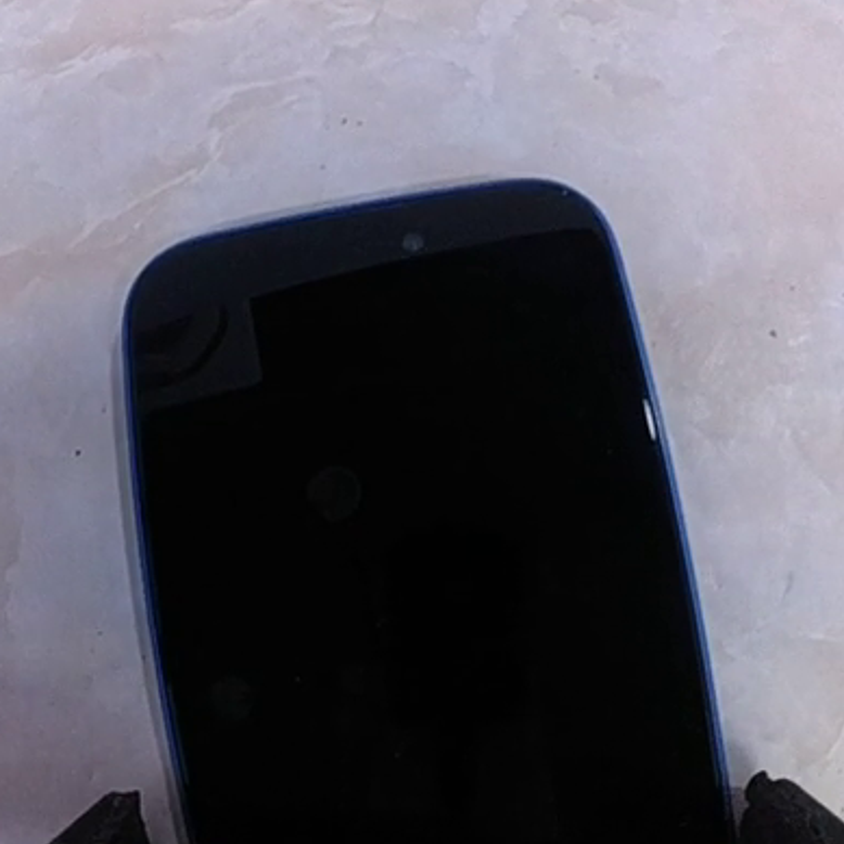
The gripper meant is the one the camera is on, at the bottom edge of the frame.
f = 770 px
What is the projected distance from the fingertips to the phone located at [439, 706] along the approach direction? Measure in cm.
0.9 centimeters

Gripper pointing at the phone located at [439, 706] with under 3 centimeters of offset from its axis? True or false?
true

